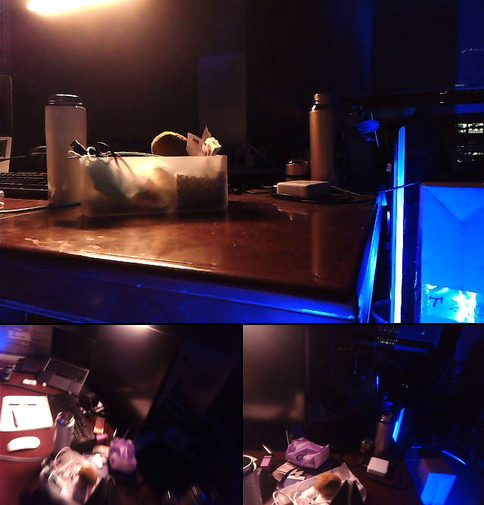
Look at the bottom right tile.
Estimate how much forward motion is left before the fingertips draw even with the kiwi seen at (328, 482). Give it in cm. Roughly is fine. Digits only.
27
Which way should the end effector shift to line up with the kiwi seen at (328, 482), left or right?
left
